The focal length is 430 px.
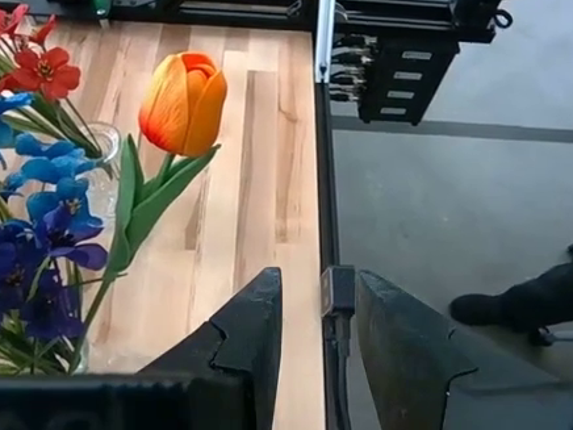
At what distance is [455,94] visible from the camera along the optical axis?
194.1 centimetres

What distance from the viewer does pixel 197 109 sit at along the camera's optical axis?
173 millimetres

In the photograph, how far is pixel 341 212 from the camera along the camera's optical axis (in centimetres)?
157.8

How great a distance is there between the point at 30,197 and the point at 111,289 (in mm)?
272

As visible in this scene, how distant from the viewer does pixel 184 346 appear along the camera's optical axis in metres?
0.066

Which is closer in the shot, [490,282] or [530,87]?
[490,282]

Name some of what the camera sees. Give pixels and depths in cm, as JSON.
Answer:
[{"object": "orange tulip", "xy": [184, 103], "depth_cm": 17.0}]

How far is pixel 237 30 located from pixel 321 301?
44.1 centimetres

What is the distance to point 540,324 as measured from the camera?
46.97 inches

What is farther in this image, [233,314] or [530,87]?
[530,87]

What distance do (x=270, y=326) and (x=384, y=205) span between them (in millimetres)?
1580

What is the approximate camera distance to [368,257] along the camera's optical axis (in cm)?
149.9

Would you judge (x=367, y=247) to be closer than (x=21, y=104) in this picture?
No

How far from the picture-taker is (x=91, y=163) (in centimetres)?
21.7

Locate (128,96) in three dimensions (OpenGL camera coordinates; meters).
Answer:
(-0.214, 0.160, -0.575)

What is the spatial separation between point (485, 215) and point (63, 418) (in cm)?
177.6

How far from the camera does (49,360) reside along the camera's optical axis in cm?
25.9

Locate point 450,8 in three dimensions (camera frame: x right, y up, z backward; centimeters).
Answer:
(26.8, 33.8, -69.5)
